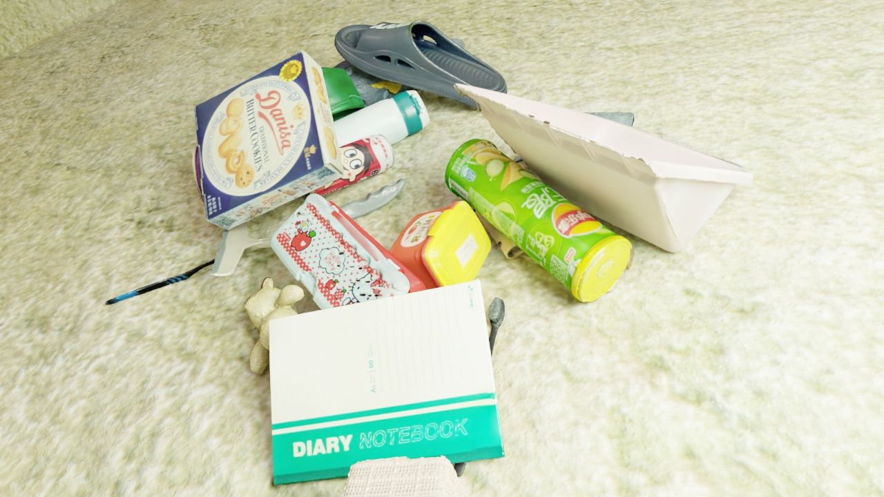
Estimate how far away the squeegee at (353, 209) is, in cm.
81.6
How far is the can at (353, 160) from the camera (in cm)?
85.6
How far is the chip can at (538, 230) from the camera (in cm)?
64.8
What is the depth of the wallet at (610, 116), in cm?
79.6
